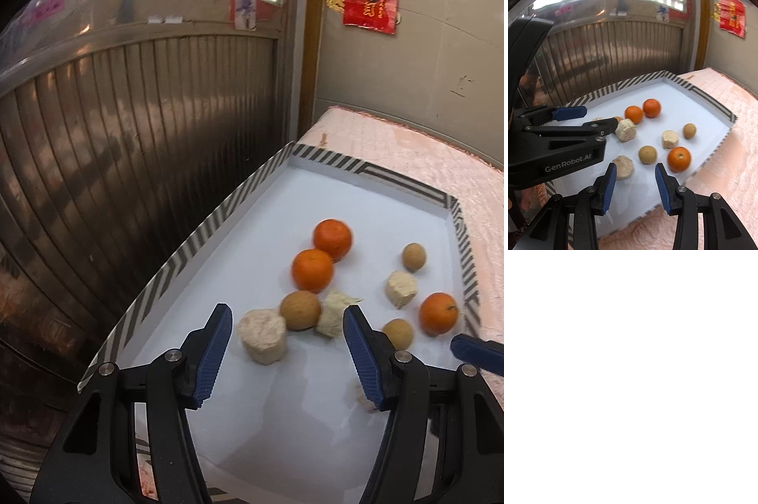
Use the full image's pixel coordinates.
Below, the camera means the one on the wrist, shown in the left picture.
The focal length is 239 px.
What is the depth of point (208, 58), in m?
0.26
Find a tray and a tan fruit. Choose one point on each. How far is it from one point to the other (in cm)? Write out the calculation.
Tray: pixel (197, 241), depth: about 17.2 cm
Tan fruit: pixel (300, 315), depth: about 14.5 cm
Difference in the image plane: about 9.0 cm
Depth difference = 17.2 - 14.5 = 2.7 cm
Total distance = sqrt(difference in the image plane^2 + depth difference^2) = sqrt(9.0^2 + 2.7^2) = 9.4 cm
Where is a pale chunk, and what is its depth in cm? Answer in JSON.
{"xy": [262, 335], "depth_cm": 12.8}
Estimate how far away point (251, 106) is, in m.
0.45
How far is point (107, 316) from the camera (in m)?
0.24
